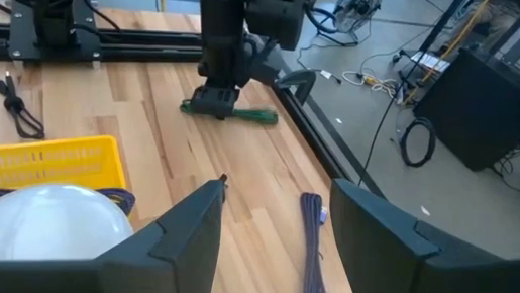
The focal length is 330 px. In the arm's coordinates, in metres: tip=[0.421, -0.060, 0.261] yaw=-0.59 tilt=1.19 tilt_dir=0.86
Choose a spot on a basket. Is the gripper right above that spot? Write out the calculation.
Basket: pixel (79, 161)
Spot straight below the gripper: below the image
Error right in the image ≈ -0.147 m
Error up in the image ≈ 0.188 m
Image right, in the arm's axes = (cos(yaw), sin(yaw)) = (cos(-0.59), sin(-0.59)) = (0.831, -0.556)
Image up, in the arm's axes = (-sin(yaw), cos(yaw)) = (0.556, 0.831)
Move = error right × image right + error up × image up = -0.147 × (0.831, -0.556) + 0.188 × (0.556, 0.831) = (-0.018, 0.238) m
Goal = tip + move = (0.421, -0.060) + (-0.018, 0.238) = (0.403, 0.178) m
Length of the move = √((-0.018)² + 0.238²) = 0.239 m
Lined up (within 0.02 m)? 0.239 ≥ 0.02, so no
